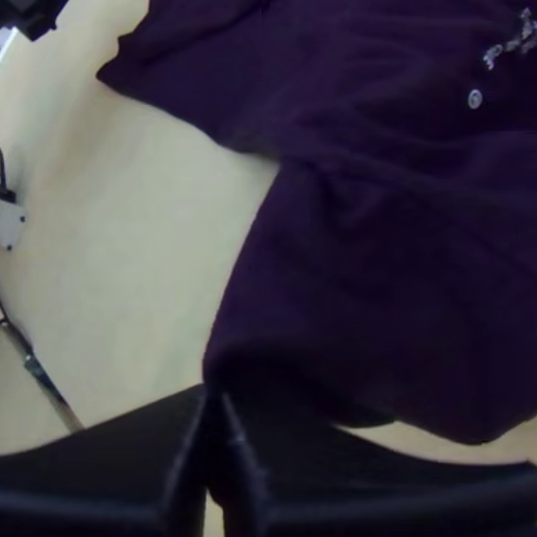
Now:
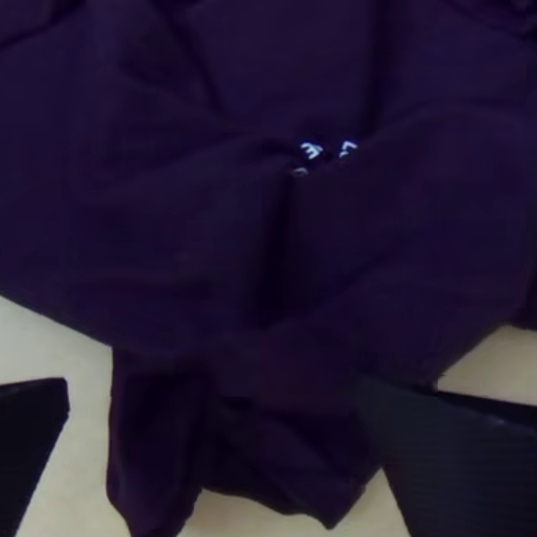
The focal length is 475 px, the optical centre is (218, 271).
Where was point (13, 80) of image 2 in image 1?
[283, 24]
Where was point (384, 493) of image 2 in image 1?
out of view
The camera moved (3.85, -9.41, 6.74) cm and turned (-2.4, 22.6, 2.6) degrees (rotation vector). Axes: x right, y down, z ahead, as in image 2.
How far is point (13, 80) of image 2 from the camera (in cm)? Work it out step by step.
Same point in image 1: (283, 24)
Lens distortion: too large to triangulate
Depth by eye ≈ 26.3 cm
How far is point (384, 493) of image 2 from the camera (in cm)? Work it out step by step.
Same point in image 1: out of view, so can't triangulate
Depth by eye ≈ 19.8 cm
